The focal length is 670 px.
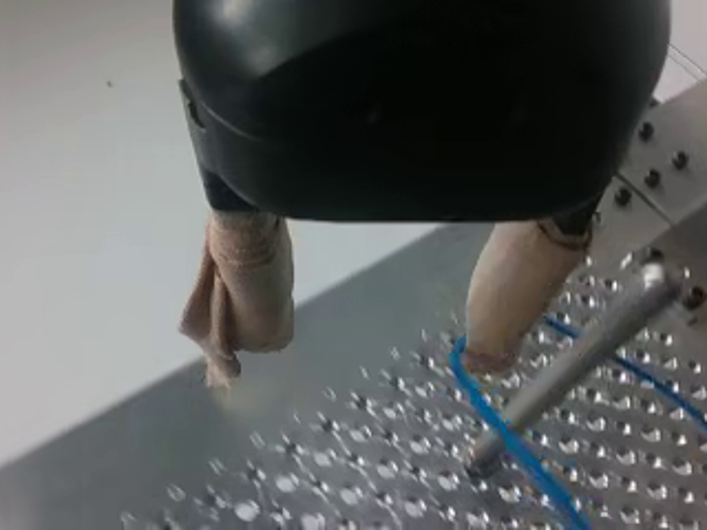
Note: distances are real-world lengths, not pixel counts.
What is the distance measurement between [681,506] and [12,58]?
1377 mm

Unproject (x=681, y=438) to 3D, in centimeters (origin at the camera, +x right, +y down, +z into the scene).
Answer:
(16.3, 8.6, 33.4)

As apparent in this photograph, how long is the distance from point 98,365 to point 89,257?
19.6cm

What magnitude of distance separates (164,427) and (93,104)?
1113 millimetres

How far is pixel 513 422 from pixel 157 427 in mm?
153

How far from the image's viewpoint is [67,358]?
38.81 inches

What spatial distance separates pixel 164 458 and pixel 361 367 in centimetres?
10.0

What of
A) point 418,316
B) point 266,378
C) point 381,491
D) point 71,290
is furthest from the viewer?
point 71,290

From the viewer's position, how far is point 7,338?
38.83 inches

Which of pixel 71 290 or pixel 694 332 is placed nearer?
pixel 694 332

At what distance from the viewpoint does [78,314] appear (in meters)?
1.03

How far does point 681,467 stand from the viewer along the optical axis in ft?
1.07

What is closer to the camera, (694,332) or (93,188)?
(694,332)

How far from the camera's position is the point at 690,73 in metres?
1.61

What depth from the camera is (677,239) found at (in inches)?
15.73

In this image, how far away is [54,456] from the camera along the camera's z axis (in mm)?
281

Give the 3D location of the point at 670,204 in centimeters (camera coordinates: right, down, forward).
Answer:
(19.7, -3.8, 42.2)

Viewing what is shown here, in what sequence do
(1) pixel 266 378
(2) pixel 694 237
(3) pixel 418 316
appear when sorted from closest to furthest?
(1) pixel 266 378
(3) pixel 418 316
(2) pixel 694 237

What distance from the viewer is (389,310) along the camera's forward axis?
1.144 ft

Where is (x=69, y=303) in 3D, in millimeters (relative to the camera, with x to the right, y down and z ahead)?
(-439, 60, 1034)

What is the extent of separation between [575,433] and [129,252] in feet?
3.02

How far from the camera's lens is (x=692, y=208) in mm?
422

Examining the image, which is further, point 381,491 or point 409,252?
point 409,252
